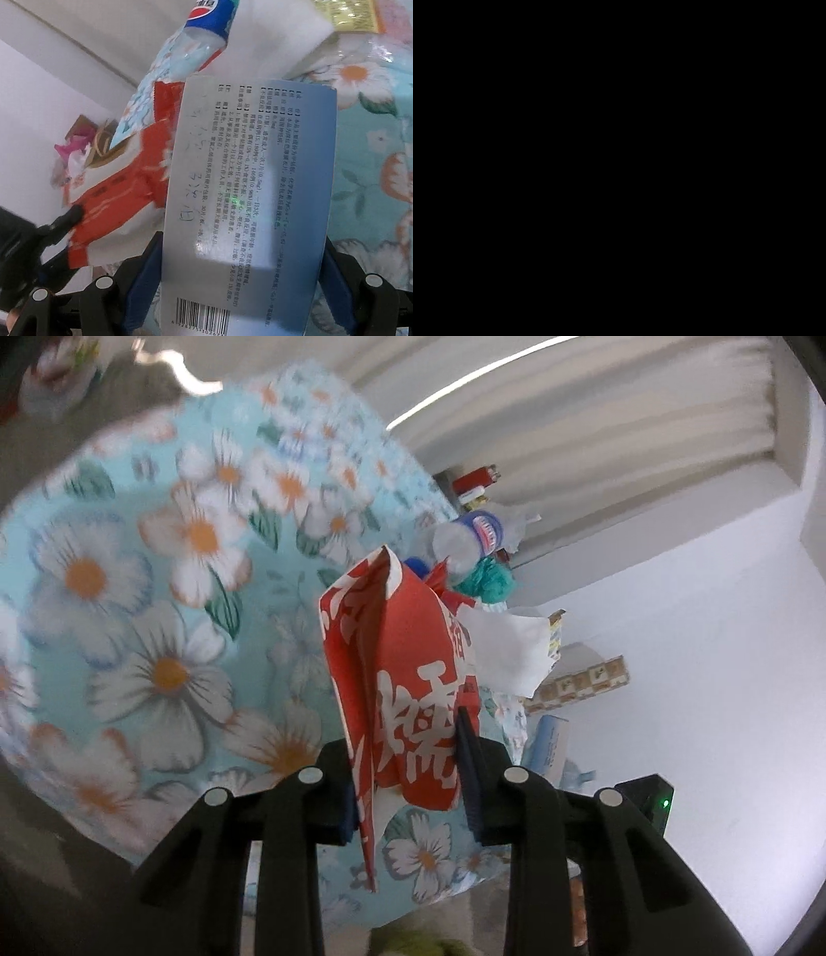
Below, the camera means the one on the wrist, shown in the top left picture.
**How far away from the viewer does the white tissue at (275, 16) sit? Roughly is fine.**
15 cm.

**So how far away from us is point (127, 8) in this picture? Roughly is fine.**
Point (127, 8) sits about 105 cm away.

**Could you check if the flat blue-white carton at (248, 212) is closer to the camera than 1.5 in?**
No

